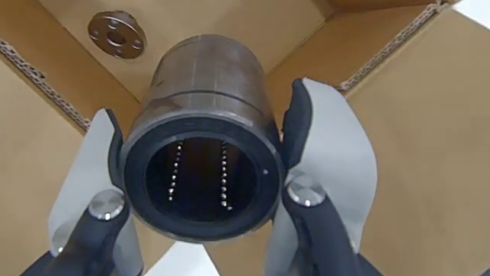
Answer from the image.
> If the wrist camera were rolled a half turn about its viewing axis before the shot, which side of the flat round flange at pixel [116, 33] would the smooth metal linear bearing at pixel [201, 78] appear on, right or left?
left
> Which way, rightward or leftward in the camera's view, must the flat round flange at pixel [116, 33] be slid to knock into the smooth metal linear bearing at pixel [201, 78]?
rightward
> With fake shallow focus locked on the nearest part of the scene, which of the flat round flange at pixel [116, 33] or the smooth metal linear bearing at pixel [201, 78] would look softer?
the flat round flange
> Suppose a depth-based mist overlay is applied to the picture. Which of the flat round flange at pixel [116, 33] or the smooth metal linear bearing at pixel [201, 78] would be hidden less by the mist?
the smooth metal linear bearing
